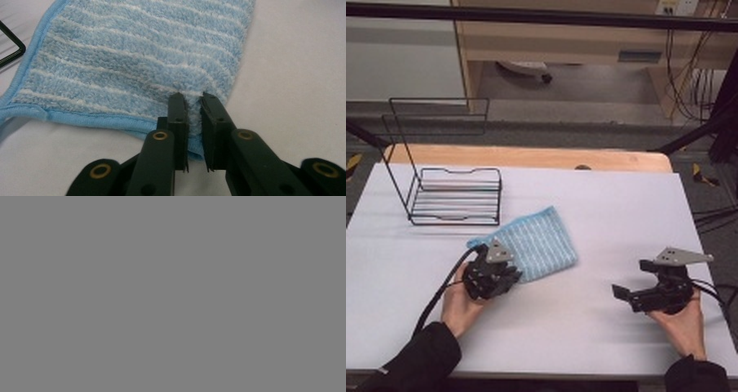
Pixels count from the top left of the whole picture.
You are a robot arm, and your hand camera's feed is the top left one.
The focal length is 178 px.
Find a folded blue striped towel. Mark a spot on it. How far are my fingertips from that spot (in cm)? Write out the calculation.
Where the fingertips would meet: pixel (188, 109), depth: about 11.4 cm
Folded blue striped towel: pixel (135, 68), depth: about 10.1 cm
Ahead = object depth - fingertip depth = 10.1 - 11.4 = -1.3 cm
Right of the fingertips: about -3.1 cm
Down from the fingertips: about -2.4 cm
Straight-line distance = sqrt(ahead^2 + right^2 + down^2) = sqrt((-1.3)^2 + (-3.1)^2 + (-2.4)^2) = 4.1 cm
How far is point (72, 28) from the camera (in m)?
0.112
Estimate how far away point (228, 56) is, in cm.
11.7
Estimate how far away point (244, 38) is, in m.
0.143
